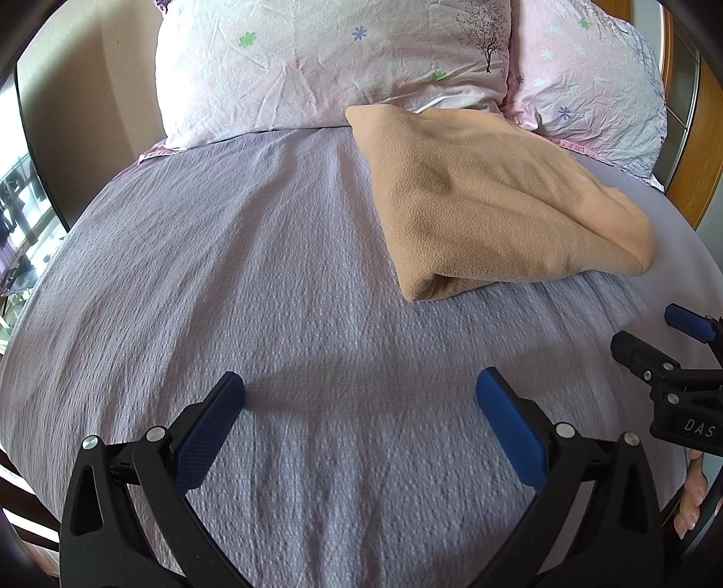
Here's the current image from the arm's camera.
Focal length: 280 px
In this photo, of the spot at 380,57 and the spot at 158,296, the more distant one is the spot at 380,57.
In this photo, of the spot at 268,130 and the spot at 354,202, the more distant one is the spot at 268,130.
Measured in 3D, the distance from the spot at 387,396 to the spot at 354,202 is 14 cm.
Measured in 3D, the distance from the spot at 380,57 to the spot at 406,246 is 29 cm.
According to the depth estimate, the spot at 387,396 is 11 cm from the camera.
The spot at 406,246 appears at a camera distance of 13 cm.
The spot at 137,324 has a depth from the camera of 13 cm.
